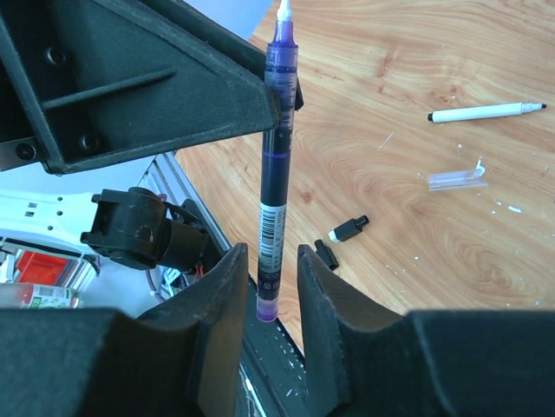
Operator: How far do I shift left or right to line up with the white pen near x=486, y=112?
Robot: right 179 mm
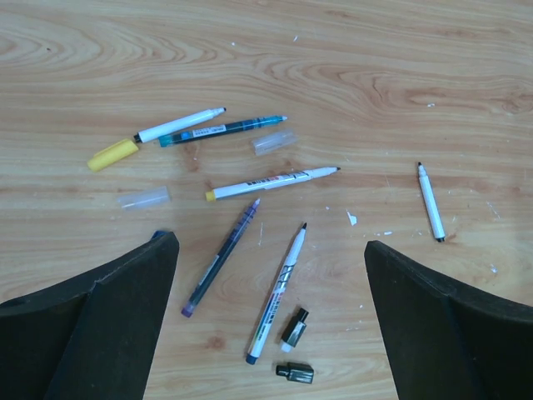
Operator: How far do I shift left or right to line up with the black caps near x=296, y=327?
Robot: right 22 mm
